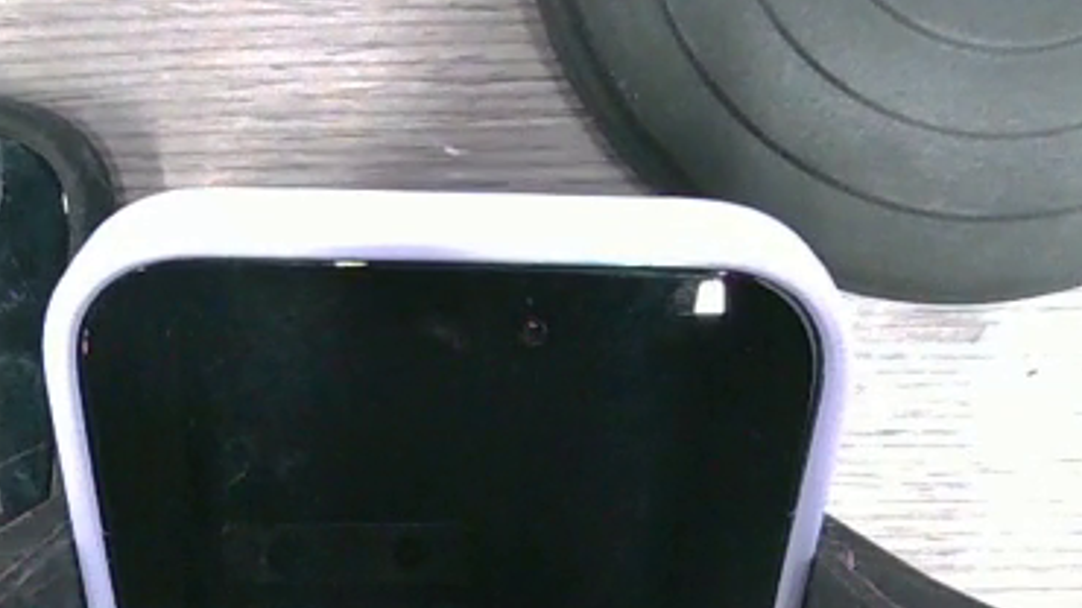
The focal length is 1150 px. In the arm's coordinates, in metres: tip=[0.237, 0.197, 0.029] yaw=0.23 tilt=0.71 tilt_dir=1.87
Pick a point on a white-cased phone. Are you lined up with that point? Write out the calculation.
White-cased phone: at (448, 416)
Where the gripper would land if lowered straight down: (445, 519)
Gap right in the image ≈ 0.003 m
Gap up in the image ≈ 0.021 m
Image right, in the arm's axes = (cos(yaw), sin(yaw)) = (cos(0.23), sin(0.23)) = (0.974, 0.228)
Image up, in the arm's axes = (-sin(yaw), cos(yaw)) = (-0.228, 0.974)
Move = gap right × image right + gap up × image up = 0.003 × (0.974, 0.228) + 0.021 × (-0.228, 0.974) = (-0.002, 0.021) m
New position = tip + move = (0.237, 0.197) + (-0.002, 0.021) = (0.235, 0.218) m
Distance to move = √((-0.002)² + 0.021²) = 0.021 m
Lined up (within 0.02 m)? 0.021 ≥ 0.02, so no
